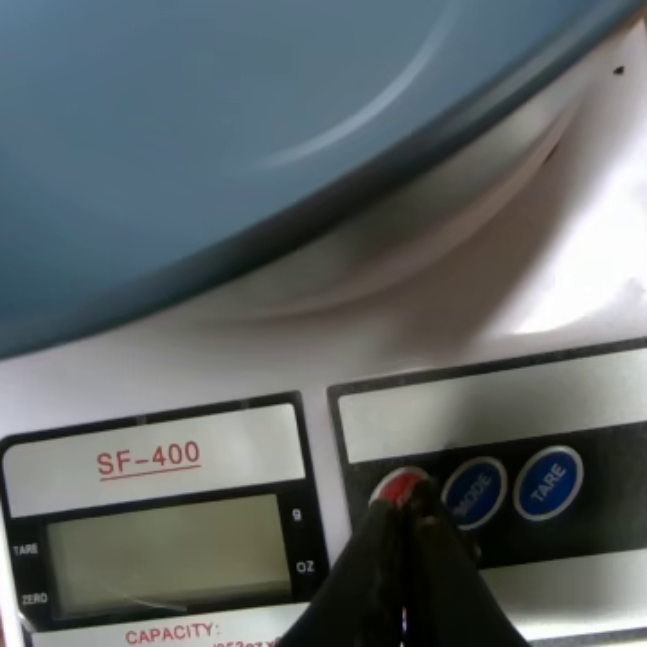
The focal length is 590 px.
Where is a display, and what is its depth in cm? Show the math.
Location: (166, 558)
Edges: (162, 507), (174, 609)
Size in pixels = sqrt((174 - 162)**2 + (609 - 507)**2) = 103 px
True size ~ 2.1 cm
Distance = focal length * true size / size in pixels = 590 * 2.1 / 103 = 12.0 cm
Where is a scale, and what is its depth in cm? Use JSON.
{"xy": [193, 441], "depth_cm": 11.8}
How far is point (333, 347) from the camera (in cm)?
11.5
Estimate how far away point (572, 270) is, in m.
0.111
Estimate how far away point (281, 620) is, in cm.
11.6
